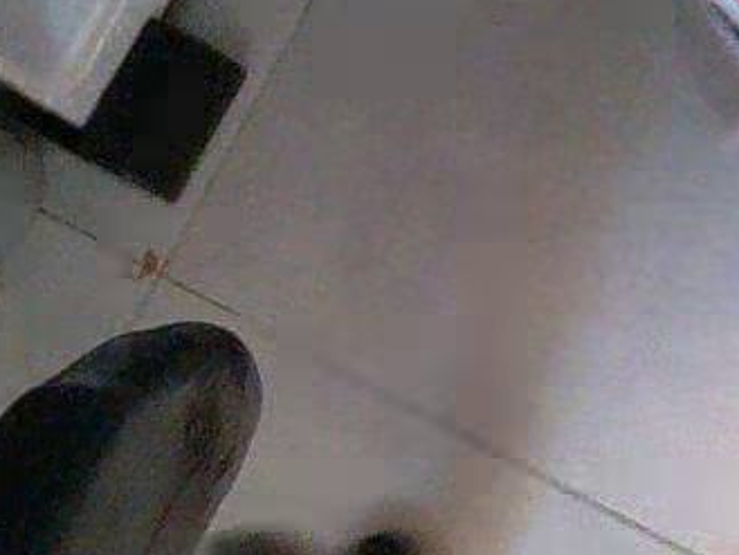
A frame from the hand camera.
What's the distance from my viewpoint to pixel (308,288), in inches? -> 26.2
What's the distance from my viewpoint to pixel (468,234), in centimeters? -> 65.2
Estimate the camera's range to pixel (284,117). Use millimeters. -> 678
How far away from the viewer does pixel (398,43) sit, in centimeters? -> 67.1
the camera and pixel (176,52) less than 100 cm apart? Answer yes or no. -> Yes.
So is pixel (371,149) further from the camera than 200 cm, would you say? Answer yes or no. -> No.
